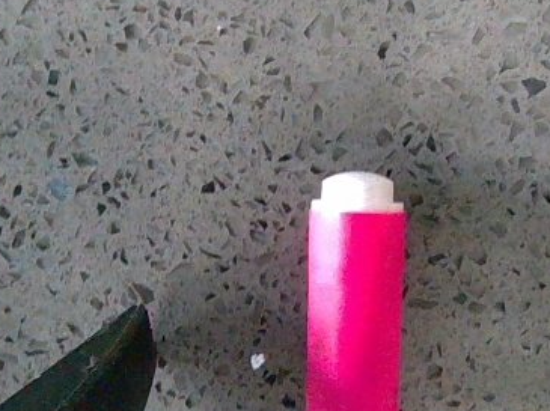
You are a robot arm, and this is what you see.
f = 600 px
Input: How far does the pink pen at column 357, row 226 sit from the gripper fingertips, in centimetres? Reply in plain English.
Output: Something like 2.1 cm.
